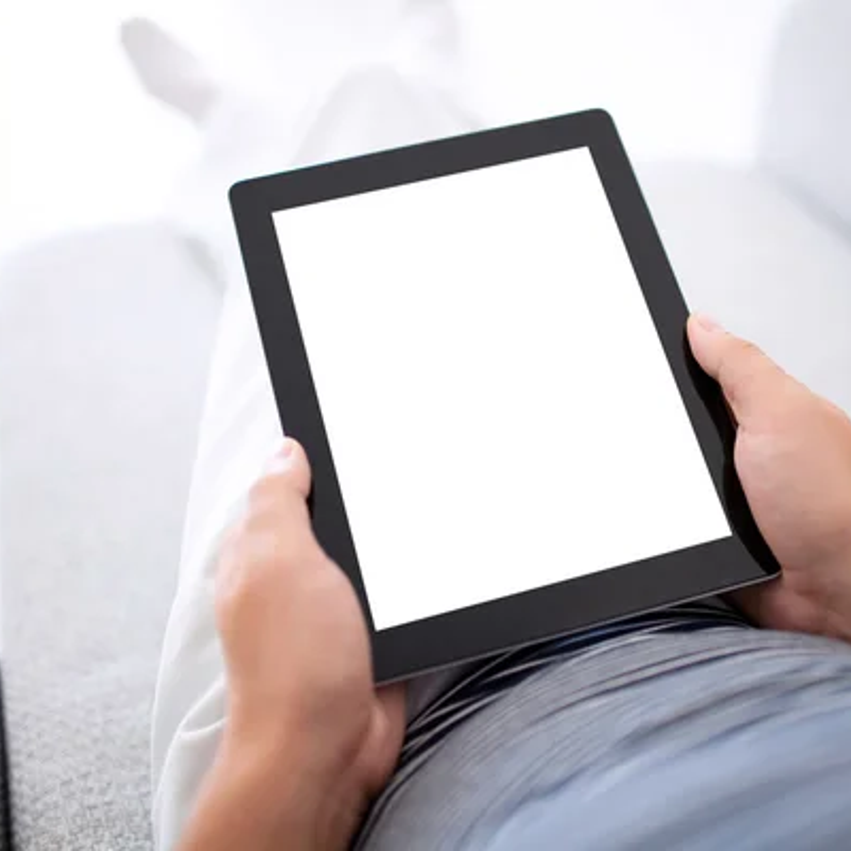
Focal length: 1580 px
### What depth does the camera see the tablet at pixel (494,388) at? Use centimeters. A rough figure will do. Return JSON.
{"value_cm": 73}

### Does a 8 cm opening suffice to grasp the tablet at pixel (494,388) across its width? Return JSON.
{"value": false}

